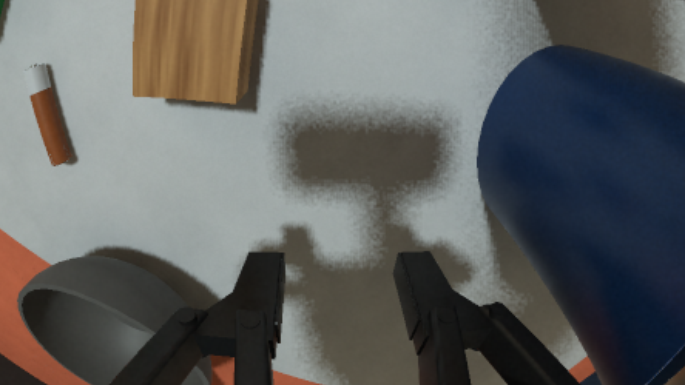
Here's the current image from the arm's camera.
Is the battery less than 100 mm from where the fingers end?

no

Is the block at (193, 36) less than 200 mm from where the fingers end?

yes

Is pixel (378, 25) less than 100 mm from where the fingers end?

yes

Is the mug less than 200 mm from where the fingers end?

yes

